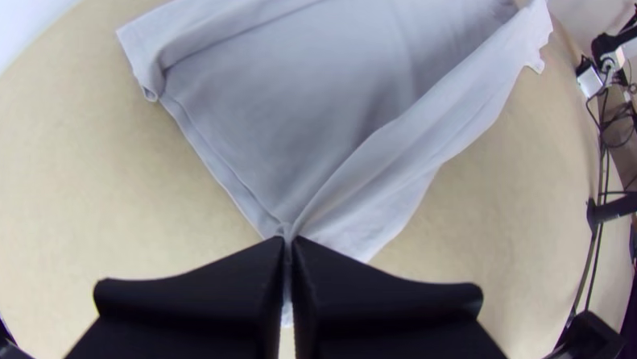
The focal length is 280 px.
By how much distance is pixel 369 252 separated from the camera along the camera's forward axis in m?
0.193

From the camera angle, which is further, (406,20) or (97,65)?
(406,20)

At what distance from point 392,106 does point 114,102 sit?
0.246m

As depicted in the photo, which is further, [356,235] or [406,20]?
[406,20]

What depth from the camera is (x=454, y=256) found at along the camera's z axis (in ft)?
0.678

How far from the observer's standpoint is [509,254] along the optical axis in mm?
219

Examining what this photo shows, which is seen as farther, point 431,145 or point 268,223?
point 431,145

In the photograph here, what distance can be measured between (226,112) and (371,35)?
0.554 ft

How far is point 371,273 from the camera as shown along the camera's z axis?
0.064m

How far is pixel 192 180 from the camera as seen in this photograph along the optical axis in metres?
0.186

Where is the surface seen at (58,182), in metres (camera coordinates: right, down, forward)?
(-0.218, 0.006, 0.159)

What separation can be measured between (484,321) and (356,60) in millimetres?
269

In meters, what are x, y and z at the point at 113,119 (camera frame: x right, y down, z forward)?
(-0.172, -0.049, 0.184)

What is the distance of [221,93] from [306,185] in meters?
0.101

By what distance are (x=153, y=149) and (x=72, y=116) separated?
0.341 ft

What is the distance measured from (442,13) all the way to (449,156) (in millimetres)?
215

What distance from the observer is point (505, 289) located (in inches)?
8.18

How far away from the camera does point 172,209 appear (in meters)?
0.177

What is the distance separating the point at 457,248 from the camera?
0.210m

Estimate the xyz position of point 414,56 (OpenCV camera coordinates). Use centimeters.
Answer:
(10.3, -12.7, 25.9)

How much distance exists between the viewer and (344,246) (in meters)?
0.190
